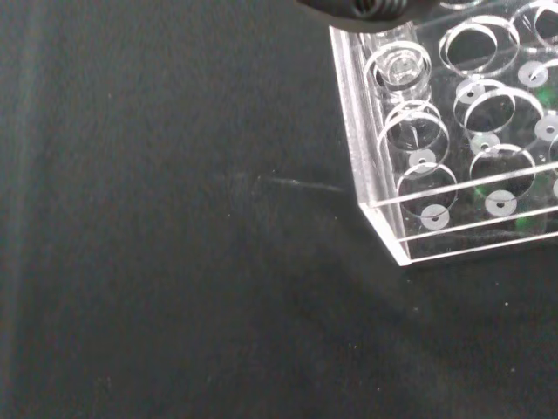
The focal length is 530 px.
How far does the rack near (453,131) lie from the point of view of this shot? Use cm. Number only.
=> 22.5
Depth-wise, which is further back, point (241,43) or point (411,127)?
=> point (241,43)
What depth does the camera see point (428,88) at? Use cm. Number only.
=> 23.3
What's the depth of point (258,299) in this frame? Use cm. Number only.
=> 23.1
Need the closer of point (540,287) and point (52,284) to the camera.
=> point (540,287)
